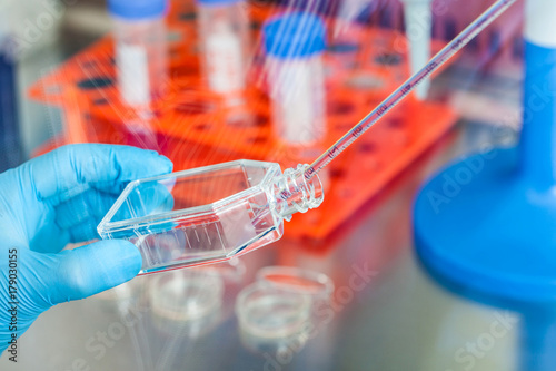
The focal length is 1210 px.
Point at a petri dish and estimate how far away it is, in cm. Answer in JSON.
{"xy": [271, 313], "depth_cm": 63.3}
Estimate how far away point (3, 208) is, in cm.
56.1
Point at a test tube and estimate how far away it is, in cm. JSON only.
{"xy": [297, 76], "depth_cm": 67.5}
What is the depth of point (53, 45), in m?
0.85
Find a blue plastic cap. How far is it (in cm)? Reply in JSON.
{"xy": [295, 36], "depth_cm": 65.6}
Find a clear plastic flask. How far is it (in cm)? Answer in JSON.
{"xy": [209, 212], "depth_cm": 52.9}
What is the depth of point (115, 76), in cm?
74.1
